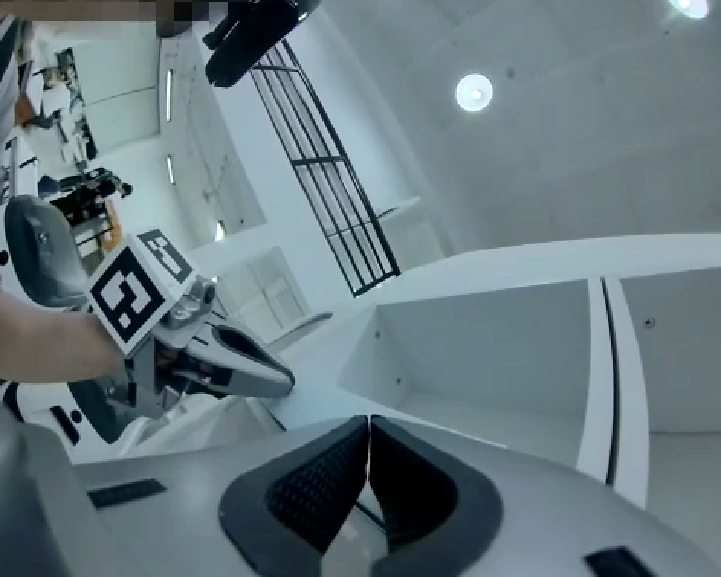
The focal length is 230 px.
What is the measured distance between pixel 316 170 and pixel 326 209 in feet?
1.618

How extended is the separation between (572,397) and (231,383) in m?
0.435

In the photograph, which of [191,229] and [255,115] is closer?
[255,115]

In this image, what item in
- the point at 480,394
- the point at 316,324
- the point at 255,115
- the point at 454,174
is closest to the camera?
the point at 480,394

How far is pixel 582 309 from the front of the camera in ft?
0.685

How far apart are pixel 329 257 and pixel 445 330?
1.776m

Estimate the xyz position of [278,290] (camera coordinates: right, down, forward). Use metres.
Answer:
(-0.876, 0.020, 2.400)

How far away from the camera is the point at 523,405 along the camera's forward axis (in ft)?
1.028

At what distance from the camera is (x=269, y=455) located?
0.204 feet

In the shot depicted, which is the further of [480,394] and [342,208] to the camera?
[342,208]

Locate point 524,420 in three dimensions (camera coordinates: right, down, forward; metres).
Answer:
(0.278, 0.222, 0.301)

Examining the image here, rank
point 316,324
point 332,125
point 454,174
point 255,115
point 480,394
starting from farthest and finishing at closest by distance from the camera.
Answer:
1. point 454,174
2. point 332,125
3. point 255,115
4. point 316,324
5. point 480,394

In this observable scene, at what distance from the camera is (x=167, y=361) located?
155 millimetres

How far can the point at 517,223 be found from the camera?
10.399ft

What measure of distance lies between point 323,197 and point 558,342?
8.402 feet

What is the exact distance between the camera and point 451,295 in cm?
36.1

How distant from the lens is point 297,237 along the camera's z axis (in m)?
1.944

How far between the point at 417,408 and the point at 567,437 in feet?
0.991

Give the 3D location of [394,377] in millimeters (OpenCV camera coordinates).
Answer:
(80, 209, 511)

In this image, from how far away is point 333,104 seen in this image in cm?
287.2

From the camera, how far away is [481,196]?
3299 mm

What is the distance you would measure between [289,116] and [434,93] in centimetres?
223.4

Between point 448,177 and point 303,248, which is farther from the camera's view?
point 448,177
